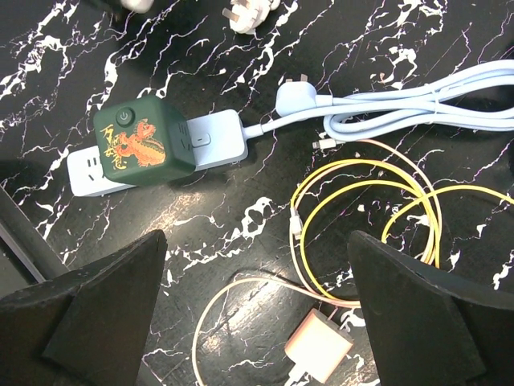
<question>If the camera image is displayed rotated a half-turn, which side, right or left, would the white plug near (x=297, y=96) be on relative to the white power strip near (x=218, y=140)?</question>
<answer>left</answer>
<question>If a cursor moved straight across the picture from right to left, would it pass the white plug near (x=297, y=96) before the dark green cube plug near (x=143, y=140)?</question>
<answer>yes</answer>
